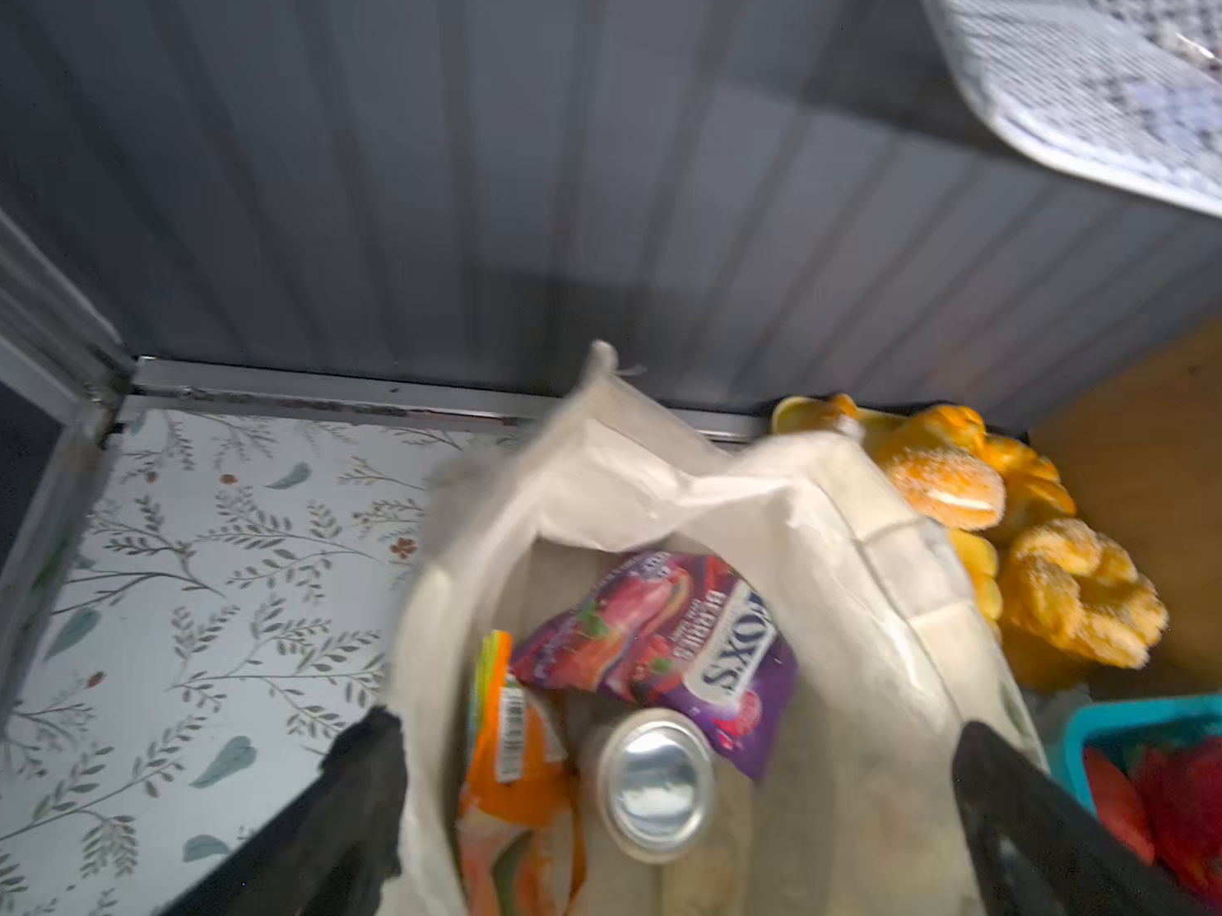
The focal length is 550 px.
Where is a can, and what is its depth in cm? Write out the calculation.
Position in the image: (644, 759)
Opposite edges: (599, 815), (709, 749)
Size in the image = √((709 - 599)² + (815 - 749)²) = 128 px
Physical size ≈ 5.5 cm
Depth = focal length × physical size / size in the image = 550 × 5.5 / 128 = 23.6 cm
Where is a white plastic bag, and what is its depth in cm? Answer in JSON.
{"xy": [852, 855], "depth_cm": 26.5}
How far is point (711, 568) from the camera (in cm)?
36.2
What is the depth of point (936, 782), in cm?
24.2
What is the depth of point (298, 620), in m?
0.36
